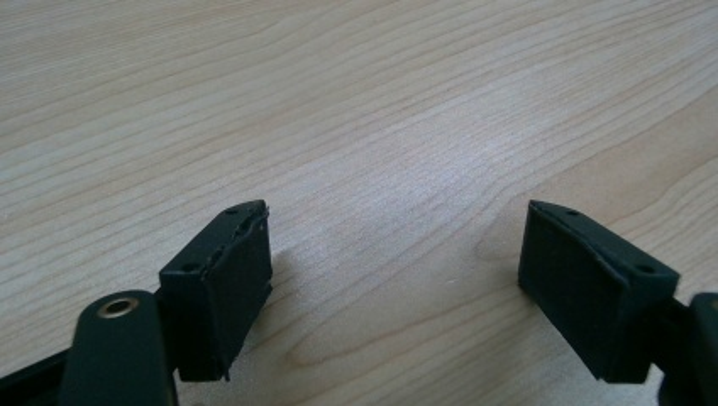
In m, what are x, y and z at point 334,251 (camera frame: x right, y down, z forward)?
(-0.007, 0.014, 0.108)

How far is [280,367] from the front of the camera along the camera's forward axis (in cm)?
9.3

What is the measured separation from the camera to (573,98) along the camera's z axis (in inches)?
5.40

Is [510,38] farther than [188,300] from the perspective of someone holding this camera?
Yes

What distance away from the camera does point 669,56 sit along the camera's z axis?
5.85 inches

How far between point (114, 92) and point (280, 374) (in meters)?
0.122

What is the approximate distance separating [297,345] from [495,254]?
62 mm

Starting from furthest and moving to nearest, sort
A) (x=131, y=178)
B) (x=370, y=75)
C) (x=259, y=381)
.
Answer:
(x=370, y=75) → (x=131, y=178) → (x=259, y=381)

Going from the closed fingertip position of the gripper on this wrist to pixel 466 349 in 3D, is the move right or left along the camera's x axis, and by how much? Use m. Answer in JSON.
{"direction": "right", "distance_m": 0.018}

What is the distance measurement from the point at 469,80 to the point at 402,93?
1.10 inches

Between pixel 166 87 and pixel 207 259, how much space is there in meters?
0.104

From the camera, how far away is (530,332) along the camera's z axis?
0.097 metres

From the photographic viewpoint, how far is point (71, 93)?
0.139 metres

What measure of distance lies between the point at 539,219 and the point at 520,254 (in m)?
0.029

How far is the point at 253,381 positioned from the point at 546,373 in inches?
2.91

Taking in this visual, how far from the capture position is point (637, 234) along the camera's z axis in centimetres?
11.0

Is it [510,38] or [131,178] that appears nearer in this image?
[131,178]

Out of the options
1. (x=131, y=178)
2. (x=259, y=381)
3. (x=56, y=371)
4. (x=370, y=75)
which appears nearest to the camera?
(x=56, y=371)

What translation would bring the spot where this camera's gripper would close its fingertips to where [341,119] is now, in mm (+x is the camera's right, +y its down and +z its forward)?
(-17, -37, 20)

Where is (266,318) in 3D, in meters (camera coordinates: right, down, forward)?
(-0.024, 0.032, 0.099)

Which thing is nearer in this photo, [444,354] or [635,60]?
[444,354]

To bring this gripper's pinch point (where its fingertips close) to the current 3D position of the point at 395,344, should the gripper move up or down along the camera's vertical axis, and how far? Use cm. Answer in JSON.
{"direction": "down", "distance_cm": 3.0}

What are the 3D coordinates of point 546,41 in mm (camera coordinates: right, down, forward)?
(80, -68, 153)

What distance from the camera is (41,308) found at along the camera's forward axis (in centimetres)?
10.0

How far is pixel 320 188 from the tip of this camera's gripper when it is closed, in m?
0.026

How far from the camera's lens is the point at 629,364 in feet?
0.210

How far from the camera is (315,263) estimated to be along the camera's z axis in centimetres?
10.6
